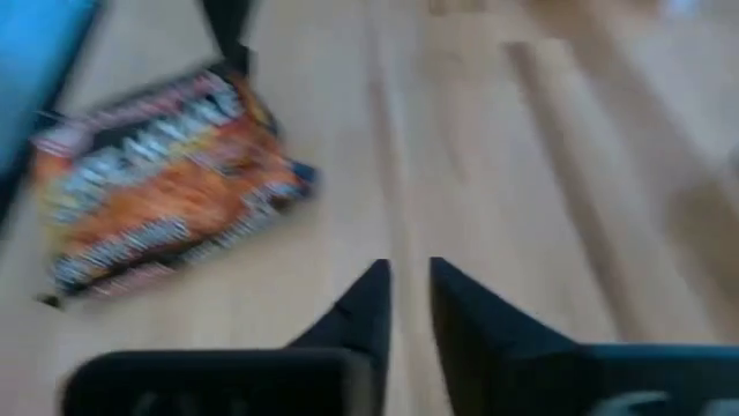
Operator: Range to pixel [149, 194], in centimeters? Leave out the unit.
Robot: 18.1
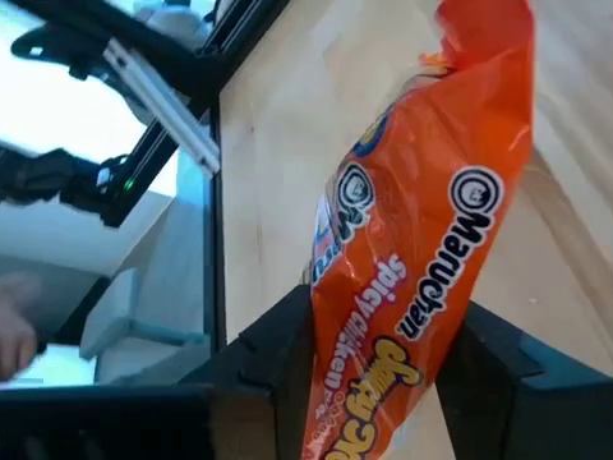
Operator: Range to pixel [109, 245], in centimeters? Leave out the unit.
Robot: 336.9
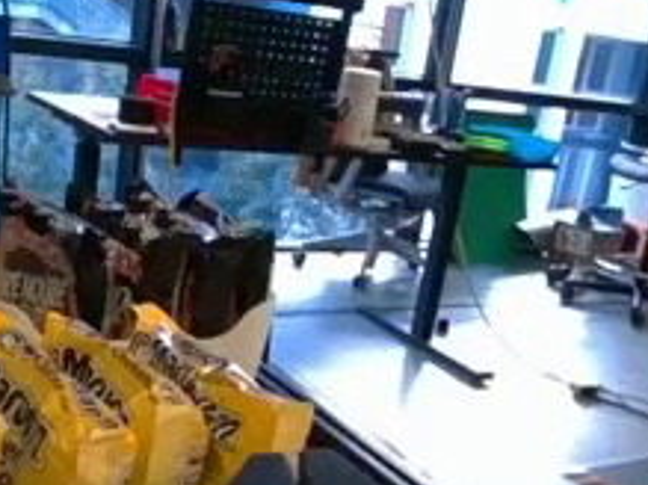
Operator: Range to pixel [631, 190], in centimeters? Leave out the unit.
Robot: 509.0
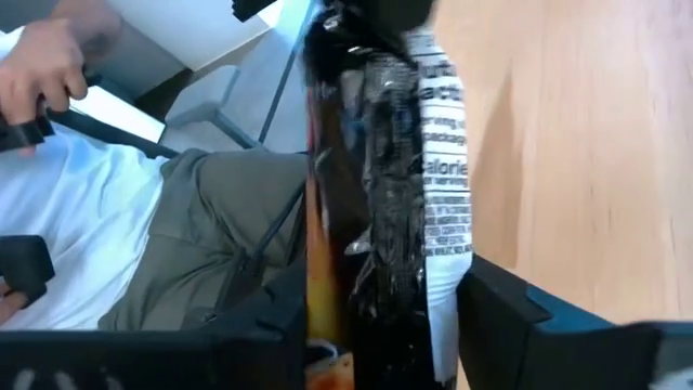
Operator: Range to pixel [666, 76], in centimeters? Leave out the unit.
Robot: 15.3
